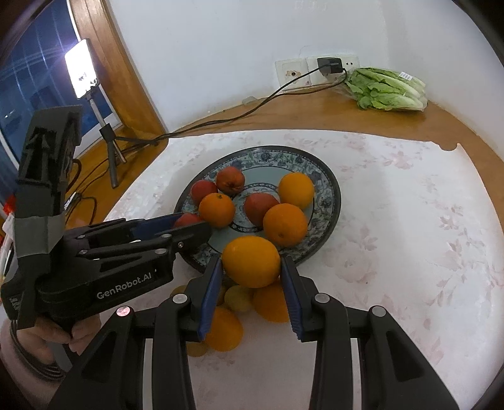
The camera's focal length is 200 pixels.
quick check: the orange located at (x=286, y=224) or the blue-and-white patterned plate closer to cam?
the orange
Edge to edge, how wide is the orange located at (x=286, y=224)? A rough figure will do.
about 4cm
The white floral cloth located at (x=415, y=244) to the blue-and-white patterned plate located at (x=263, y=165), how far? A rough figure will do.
about 20cm
